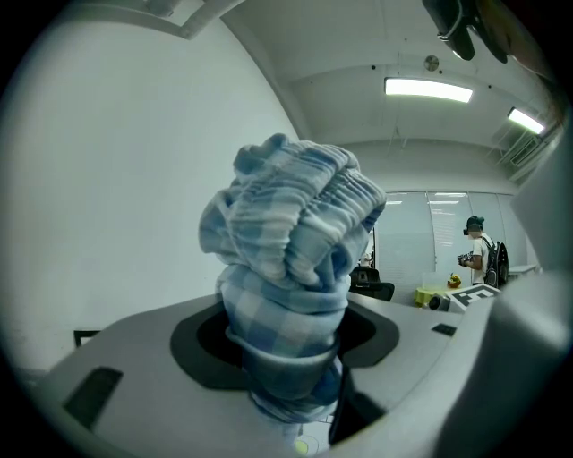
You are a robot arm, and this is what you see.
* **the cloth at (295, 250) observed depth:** 2.6 inches
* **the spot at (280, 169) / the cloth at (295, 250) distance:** 1.8 inches
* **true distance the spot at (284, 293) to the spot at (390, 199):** 115.0 inches
